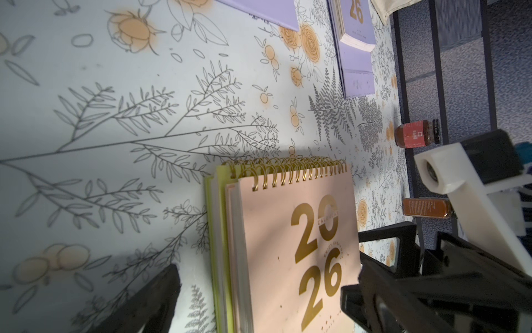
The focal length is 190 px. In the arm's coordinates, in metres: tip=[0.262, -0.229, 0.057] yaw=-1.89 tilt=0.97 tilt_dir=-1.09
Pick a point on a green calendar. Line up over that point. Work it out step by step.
Green calendar: at (211, 231)
Going straight down, the gripper lands at: (256, 266)
Error right in the picture ≈ -0.013 m
Error up in the picture ≈ 0.016 m
Picture right, in the arm's axes = (cos(yaw), sin(yaw)) = (cos(-1.89), sin(-1.89)) = (-0.314, -0.949)
Picture up, in the arm's axes = (-sin(yaw), cos(yaw)) = (0.949, -0.314)
Move = error right * picture right + error up * picture up = -0.013 * (-0.314, -0.949) + 0.016 * (0.949, -0.314) = (0.019, 0.007) m
Goal = tip + move = (0.262, -0.229) + (0.019, 0.007) = (0.281, -0.222) m
Length of the move = sqrt(0.019^2 + 0.007^2) = 0.02025 m
Lined up before moving (within 0.02 m)? 0.02025 >= 0.02, so no
